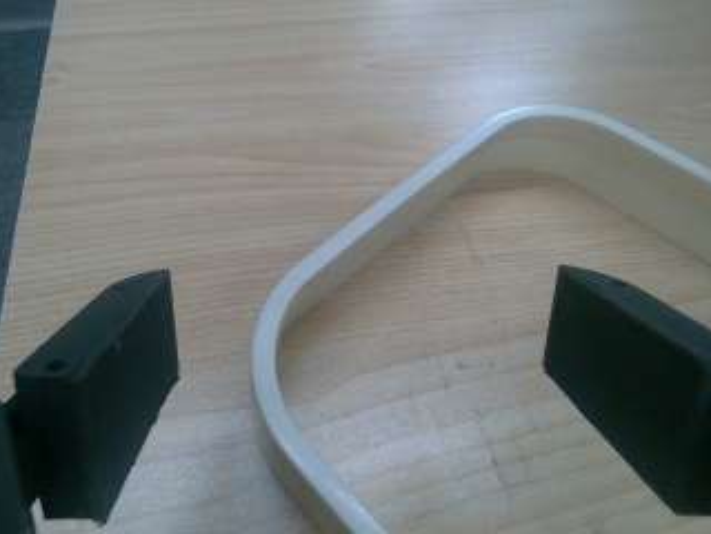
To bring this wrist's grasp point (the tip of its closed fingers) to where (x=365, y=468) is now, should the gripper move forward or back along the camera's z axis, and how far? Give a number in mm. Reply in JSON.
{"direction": "forward", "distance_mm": 26}

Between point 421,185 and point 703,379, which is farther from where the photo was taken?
point 421,185

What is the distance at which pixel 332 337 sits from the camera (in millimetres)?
162

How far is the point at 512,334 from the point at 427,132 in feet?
0.343

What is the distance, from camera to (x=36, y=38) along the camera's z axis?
116.2 centimetres

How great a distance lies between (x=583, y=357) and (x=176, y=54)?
235mm

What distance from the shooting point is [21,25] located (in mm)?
1186

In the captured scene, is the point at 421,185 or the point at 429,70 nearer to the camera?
the point at 421,185

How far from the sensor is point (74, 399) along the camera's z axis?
2.31 inches

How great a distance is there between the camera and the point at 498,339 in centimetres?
17.0

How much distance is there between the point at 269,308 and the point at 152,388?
4.8 centimetres

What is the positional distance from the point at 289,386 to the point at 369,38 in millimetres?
201

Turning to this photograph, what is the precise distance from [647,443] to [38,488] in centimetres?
9.1

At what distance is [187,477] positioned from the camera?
0.132 metres

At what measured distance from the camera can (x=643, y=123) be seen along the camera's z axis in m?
0.250

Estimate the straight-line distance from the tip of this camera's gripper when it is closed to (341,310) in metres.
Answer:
0.055

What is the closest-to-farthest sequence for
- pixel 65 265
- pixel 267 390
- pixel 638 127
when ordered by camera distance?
pixel 267 390
pixel 65 265
pixel 638 127

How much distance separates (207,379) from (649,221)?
184 mm

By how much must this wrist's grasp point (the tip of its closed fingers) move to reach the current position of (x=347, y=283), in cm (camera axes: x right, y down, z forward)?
(-0.2, -0.1, 6.1)

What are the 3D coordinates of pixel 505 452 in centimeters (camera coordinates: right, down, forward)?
(4.4, 5.5, 14.8)

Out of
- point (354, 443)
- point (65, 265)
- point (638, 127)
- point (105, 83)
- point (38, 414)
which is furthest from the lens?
point (638, 127)

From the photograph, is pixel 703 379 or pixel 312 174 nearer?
pixel 703 379

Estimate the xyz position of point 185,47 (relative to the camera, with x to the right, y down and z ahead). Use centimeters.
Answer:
(-8.9, -11.4, 24.4)

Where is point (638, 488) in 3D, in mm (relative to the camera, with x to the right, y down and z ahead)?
(82, 65, 148)

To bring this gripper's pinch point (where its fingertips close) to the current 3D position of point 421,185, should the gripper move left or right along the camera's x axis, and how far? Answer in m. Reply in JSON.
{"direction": "right", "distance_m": 0.022}

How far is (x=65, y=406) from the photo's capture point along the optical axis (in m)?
0.059

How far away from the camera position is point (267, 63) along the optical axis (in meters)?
0.244
